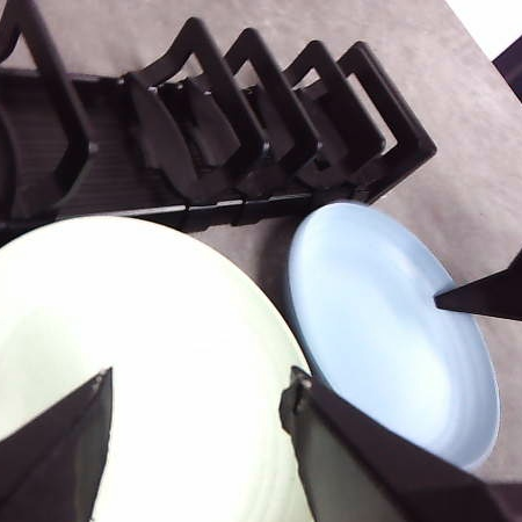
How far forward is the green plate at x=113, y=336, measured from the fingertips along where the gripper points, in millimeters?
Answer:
I'd say 135 millimeters.
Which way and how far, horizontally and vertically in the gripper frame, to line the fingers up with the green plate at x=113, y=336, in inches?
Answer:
Move the gripper 1.8 inches left and 2.1 inches down.
